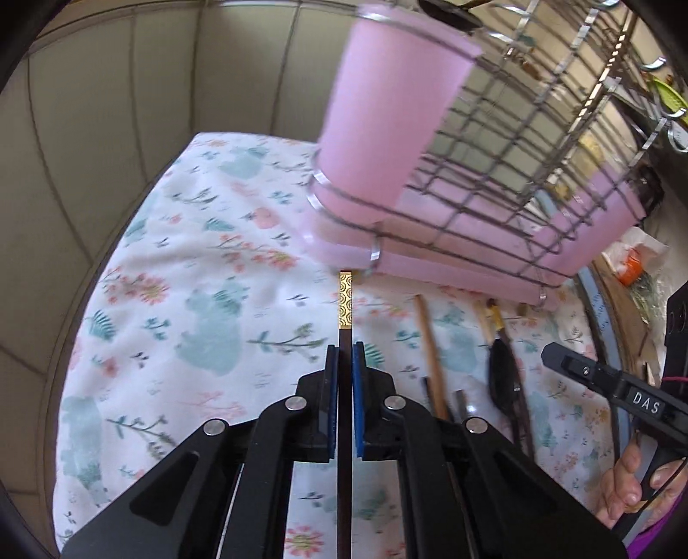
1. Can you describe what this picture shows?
A gripper holds a thin dark stick over a flower-patterned cloth, with a pink and wire dish rack behind it and several utensils lying nearby.
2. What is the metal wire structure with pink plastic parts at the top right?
It is a dish rack.
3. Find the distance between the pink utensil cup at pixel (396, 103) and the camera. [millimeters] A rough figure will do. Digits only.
96
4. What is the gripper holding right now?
A dark chopstick with a gold patterned end.
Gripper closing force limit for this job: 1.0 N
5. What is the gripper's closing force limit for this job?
The closing force limit is 1.0 N.
